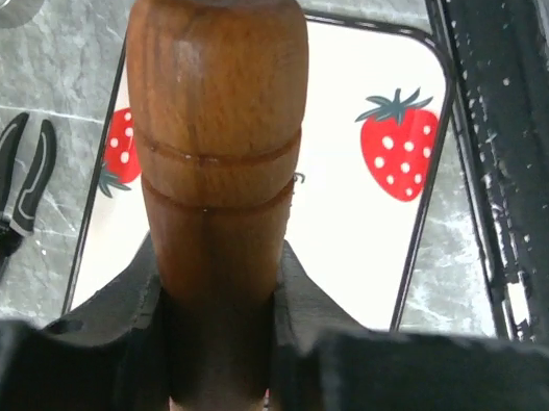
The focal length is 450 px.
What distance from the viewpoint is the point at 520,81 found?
1.125ft

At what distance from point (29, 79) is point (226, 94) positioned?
0.412m

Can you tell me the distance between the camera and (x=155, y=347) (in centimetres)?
8.0

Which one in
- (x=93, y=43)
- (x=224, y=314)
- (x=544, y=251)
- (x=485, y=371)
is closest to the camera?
(x=485, y=371)

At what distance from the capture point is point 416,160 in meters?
0.349

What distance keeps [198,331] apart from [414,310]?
293mm

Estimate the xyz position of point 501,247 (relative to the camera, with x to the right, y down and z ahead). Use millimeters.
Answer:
(170, 31, 346)

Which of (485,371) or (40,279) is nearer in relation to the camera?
(485,371)

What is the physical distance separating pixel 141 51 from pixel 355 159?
30.6cm

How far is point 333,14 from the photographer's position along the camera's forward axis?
35.8 centimetres

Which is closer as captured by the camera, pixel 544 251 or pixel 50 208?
pixel 544 251

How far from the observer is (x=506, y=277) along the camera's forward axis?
13.60 inches

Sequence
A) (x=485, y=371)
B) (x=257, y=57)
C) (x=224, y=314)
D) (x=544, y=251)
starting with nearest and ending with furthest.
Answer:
(x=485, y=371) < (x=257, y=57) < (x=224, y=314) < (x=544, y=251)

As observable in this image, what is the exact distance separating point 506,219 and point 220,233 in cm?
32.4

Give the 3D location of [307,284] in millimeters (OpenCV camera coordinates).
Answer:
(7, 17, 101)

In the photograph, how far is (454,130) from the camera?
35.0 cm

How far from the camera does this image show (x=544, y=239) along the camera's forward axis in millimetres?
341

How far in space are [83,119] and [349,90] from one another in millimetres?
232

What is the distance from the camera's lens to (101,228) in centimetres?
38.3

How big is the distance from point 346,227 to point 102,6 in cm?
28.8

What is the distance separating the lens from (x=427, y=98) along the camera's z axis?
1.143ft

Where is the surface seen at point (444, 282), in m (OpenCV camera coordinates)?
(0.129, 0.059, 0.352)

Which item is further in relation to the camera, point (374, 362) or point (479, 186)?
point (479, 186)
